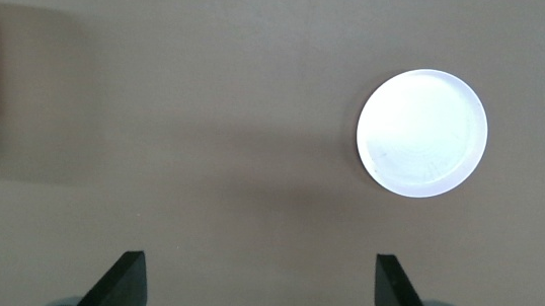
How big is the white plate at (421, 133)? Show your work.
Real size ~ 18.7 cm
Edge pixels: (375, 180), (468, 86)
Size in the image = sqrt((468 - 375)**2 + (180 - 86)**2) = 132 px
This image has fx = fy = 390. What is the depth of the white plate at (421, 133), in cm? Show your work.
Depth = focal length * real size / size in the image = 390 * 18.7 / 132 = 55.2 cm
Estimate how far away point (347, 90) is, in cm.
56.4
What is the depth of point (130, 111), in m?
0.572
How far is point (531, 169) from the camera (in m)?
0.579
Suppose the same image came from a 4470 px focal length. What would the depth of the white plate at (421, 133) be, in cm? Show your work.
Depth = focal length * real size / size in the image = 4470 * 18.7 / 132 = 633.2 cm
